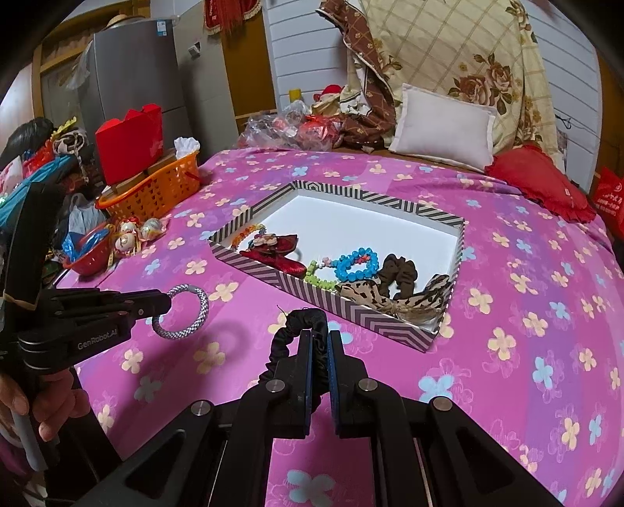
Work out how far point (328, 113) is from the camera's viewpoint. (in cm) No need to be exact. Answer in JSON.
=> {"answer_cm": 90}
Are the camera and point (388, 264) separated by more than 10 cm? Answer in JSON.
=> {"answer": true}
Is point (122, 278) more in the foreground than point (400, 316)? Answer in JSON.
=> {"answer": false}
Who's closer to the camera, point (351, 102) or point (478, 292)? Answer in JSON.
=> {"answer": "point (478, 292)"}
